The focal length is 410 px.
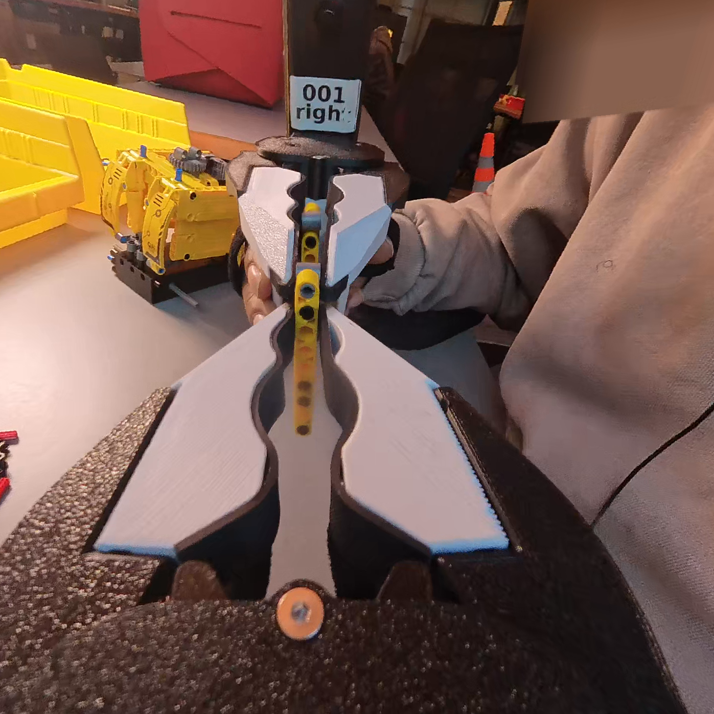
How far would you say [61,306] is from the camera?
11.94 inches

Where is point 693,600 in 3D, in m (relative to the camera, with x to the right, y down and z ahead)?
(0.125, 0.092, 0.172)

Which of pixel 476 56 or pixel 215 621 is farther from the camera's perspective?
pixel 476 56

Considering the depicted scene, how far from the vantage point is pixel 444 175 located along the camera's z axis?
3.426 ft

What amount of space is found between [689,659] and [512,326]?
0.289 m

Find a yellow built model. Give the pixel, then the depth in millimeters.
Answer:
(167, 213), 284 millimeters

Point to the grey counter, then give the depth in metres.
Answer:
[8, 340], 0.262 metres

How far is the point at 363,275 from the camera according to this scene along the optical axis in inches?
10.30

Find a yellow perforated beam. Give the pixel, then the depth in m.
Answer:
(304, 367), 0.144 m

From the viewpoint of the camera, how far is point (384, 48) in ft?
8.136

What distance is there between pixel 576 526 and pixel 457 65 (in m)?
1.334

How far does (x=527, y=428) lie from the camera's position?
10.50 inches

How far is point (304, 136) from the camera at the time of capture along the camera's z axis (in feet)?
0.812

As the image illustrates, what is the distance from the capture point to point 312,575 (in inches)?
7.78

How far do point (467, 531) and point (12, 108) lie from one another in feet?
1.746

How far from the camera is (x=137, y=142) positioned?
0.564 metres

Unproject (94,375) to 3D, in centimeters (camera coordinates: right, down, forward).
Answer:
(-17.7, 1.3, 25.8)

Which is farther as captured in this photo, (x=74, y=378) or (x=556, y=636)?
(x=74, y=378)

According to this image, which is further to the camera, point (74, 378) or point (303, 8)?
point (74, 378)

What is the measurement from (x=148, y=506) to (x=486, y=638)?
53 millimetres
